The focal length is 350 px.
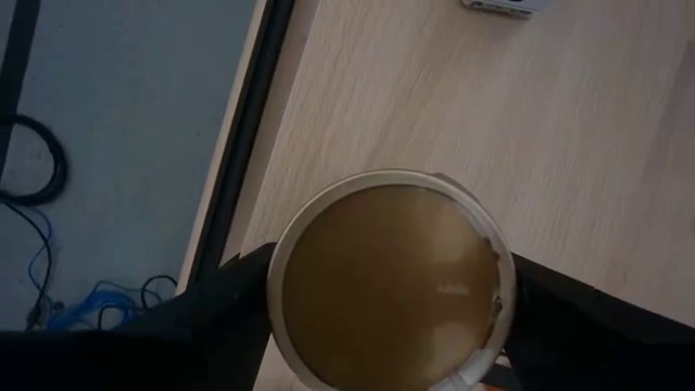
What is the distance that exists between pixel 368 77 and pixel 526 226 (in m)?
0.115

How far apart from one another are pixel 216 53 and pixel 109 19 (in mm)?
344

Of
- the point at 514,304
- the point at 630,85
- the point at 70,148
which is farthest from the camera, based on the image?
the point at 70,148

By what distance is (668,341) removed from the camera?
50 mm

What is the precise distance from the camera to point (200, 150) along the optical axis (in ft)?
3.517

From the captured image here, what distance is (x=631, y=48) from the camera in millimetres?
323

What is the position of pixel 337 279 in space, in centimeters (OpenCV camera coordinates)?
(-0.3, 1.9, 8.6)

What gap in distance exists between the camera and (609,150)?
326 millimetres

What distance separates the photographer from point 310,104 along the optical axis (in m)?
0.186

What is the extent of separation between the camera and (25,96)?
1.061m

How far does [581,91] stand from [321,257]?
0.177m

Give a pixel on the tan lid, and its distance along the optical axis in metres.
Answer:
[386, 276], 0.085 metres

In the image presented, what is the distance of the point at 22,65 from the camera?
1059mm

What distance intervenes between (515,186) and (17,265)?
1449mm

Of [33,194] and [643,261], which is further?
[33,194]

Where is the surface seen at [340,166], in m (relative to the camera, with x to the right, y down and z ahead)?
(-0.005, -0.017, 0.187)

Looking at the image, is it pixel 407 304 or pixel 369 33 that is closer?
pixel 407 304

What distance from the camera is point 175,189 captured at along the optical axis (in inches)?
42.46
